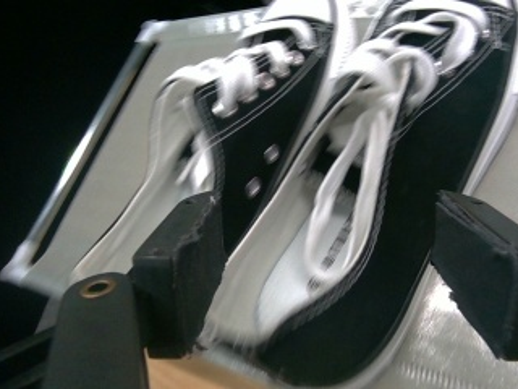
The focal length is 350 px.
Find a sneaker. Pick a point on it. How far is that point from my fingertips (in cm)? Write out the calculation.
Where the fingertips would meet: pixel (325, 214), depth ≈ 11.2 cm
Sneaker: pixel (238, 104), depth ≈ 17.1 cm
Forward = object depth - fingertip depth = 17.1 - 11.2 = 5.9 cm
Right of the fingertips ≈ -3.7 cm
Down from the fingertips ≈ -5.0 cm
Total distance = √(forward² + right² + down²) = √(5.9² + (-3.7)² + (-5.0)²) = 8.6 cm
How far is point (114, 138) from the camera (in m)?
0.313
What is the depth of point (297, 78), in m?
0.201
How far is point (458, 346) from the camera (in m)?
0.153
